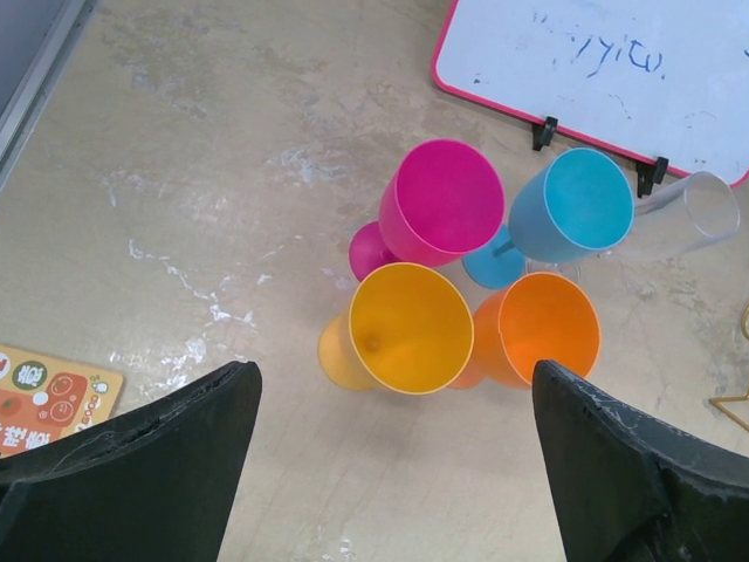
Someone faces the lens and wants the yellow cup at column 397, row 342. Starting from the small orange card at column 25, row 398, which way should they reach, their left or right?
Left
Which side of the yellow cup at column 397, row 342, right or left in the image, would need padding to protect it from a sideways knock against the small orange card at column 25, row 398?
Left
